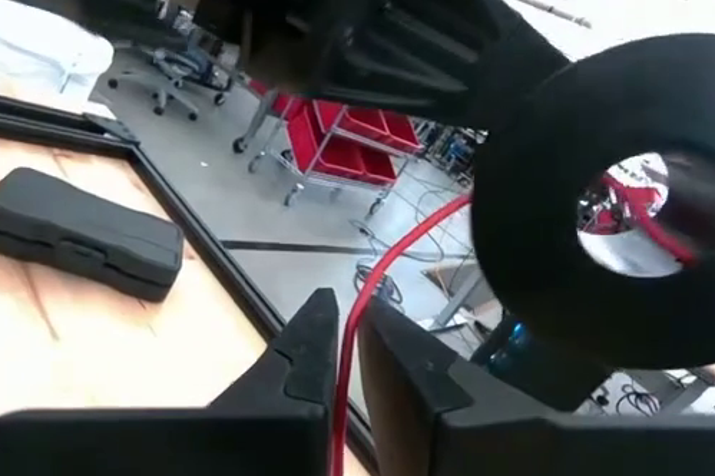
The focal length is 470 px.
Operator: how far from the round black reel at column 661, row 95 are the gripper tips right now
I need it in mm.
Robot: 75
